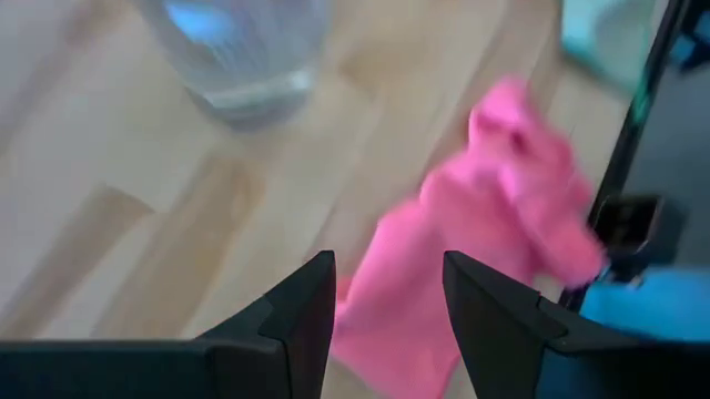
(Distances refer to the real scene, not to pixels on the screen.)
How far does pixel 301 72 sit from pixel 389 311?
0.571 ft

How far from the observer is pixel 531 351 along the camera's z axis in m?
0.06

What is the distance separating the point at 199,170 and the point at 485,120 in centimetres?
20.0

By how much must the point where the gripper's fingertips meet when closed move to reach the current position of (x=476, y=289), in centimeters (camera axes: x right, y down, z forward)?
(1.7, 0.1, -2.8)

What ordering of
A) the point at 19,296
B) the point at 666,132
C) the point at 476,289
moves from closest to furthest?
the point at 476,289 → the point at 19,296 → the point at 666,132

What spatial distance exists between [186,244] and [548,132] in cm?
26.4

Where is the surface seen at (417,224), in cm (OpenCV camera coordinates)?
(3.6, 1.3, 22.0)

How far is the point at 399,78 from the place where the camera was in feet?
0.89

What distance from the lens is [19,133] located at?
0.693 ft

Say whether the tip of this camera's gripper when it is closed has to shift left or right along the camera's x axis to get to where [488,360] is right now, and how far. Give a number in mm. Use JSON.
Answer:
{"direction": "right", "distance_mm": 18}

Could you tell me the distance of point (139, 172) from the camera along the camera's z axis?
22.5 centimetres

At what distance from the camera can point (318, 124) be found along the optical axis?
25.4 cm

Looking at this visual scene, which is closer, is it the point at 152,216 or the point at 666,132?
the point at 152,216

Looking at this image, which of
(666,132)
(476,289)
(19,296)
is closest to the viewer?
(476,289)

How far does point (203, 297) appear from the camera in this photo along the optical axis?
8.96 inches

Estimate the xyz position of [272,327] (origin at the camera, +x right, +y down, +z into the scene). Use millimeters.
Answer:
(-15, 22, 62)

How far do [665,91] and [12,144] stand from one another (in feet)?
1.68

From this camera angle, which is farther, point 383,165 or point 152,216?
point 383,165

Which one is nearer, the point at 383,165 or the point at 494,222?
the point at 494,222

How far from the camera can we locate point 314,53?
25.8 cm

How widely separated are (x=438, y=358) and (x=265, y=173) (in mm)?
170

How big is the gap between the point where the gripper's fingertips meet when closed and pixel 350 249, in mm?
144

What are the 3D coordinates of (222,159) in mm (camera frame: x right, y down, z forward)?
(-90, -29, 237)

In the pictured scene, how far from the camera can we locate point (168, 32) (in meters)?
0.24

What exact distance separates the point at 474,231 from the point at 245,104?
17.3cm

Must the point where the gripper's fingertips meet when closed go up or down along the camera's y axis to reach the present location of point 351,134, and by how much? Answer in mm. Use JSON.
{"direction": "up", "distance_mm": 68}

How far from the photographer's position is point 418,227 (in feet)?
0.72
